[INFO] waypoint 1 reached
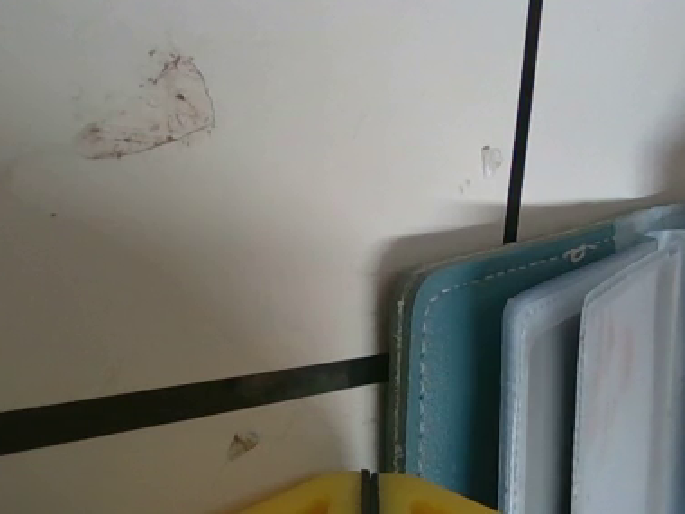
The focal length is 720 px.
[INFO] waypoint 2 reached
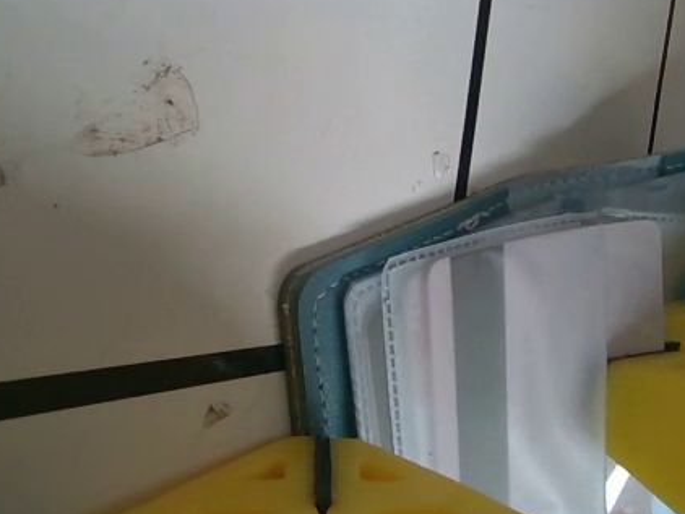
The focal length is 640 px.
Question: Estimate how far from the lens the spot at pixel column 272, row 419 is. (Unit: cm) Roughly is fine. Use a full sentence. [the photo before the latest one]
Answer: From the lens, the spot at pixel column 272, row 419 is about 9 centimetres away.

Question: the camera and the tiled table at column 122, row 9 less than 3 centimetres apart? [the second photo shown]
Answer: nope

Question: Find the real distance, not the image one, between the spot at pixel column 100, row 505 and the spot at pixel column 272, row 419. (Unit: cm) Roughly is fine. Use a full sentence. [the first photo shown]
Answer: The Euclidean distance from the spot at pixel column 100, row 505 to the spot at pixel column 272, row 419 measures 2 centimetres.

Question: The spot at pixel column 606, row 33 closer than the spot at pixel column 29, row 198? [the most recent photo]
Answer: nope

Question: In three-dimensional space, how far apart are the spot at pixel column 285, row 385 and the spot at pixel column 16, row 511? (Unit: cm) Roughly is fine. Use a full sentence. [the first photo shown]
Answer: A string stretched from the spot at pixel column 285, row 385 to the spot at pixel column 16, row 511 would measure 3 centimetres.

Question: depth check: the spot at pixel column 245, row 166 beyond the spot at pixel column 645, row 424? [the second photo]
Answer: nope

